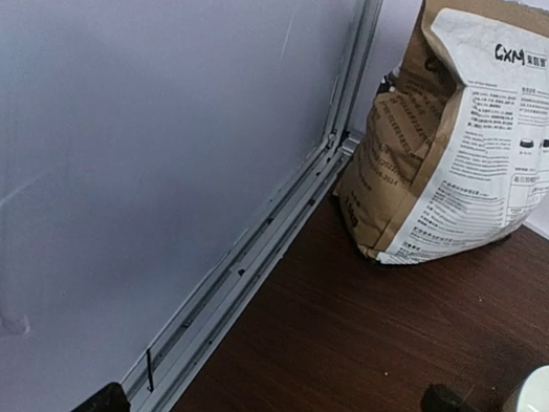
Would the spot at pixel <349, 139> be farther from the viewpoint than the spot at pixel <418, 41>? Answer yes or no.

Yes

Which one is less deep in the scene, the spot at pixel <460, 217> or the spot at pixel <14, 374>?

spot at pixel <14, 374>

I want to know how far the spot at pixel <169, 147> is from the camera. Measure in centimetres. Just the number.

21.7

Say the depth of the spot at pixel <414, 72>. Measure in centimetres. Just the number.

28.0

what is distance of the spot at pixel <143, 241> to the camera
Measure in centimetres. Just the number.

23.5

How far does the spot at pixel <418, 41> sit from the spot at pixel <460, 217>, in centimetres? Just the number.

16.1

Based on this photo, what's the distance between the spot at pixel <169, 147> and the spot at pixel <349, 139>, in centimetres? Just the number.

38.7

